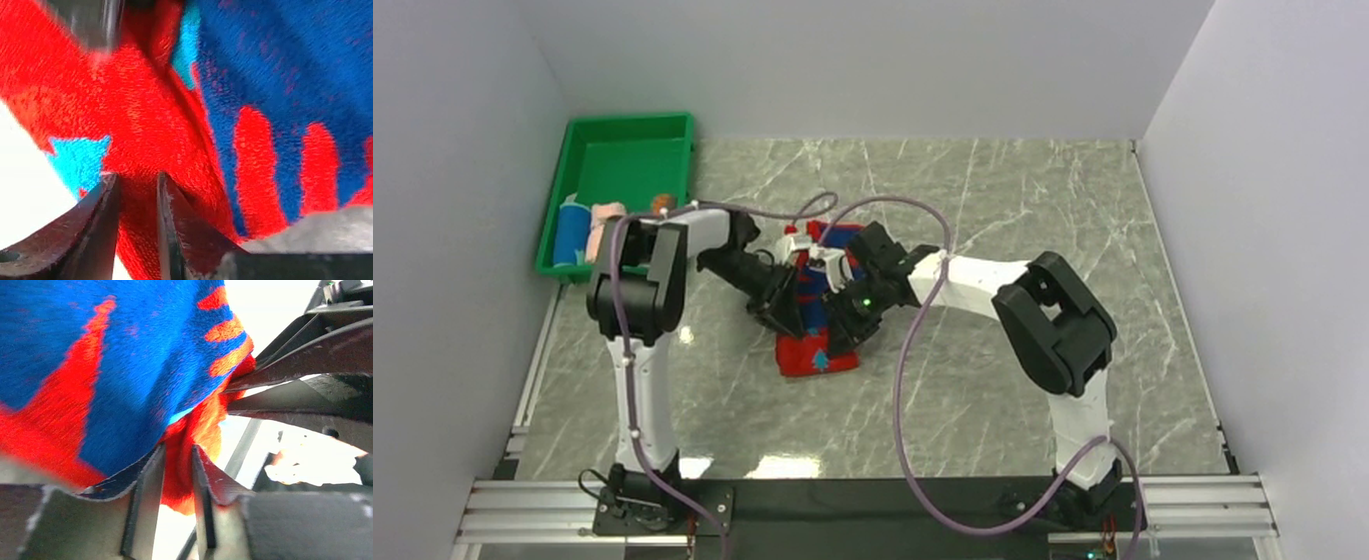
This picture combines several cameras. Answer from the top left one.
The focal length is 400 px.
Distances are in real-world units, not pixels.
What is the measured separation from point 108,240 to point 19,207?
111mm

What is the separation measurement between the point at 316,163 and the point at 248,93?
28mm

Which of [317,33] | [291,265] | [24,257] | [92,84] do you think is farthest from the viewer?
[92,84]

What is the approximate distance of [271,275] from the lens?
0.03 metres

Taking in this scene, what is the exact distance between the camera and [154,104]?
0.433 ft

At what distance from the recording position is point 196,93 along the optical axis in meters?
0.13

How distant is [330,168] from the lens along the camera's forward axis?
115mm

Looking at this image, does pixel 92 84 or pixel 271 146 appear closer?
pixel 271 146

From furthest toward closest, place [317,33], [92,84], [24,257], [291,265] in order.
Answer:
[92,84]
[317,33]
[24,257]
[291,265]

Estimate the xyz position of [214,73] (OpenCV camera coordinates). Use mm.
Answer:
(8, -20, 121)

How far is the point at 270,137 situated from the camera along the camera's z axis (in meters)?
0.12

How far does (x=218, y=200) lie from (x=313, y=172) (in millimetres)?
30

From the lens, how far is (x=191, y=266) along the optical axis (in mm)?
69

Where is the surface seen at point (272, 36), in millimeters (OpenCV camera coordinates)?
(25, -30, 117)

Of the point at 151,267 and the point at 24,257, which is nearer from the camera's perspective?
the point at 24,257

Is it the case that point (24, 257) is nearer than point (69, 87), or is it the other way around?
point (24, 257)

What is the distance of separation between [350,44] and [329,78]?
0.034 feet

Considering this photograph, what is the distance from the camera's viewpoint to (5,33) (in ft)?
0.48

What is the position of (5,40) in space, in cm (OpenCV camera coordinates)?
(-6.9, -3.8, 14.6)

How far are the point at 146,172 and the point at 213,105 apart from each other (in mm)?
35

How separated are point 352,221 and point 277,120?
0.04 metres

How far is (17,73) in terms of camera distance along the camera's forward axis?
147mm

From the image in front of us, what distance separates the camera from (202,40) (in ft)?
0.40
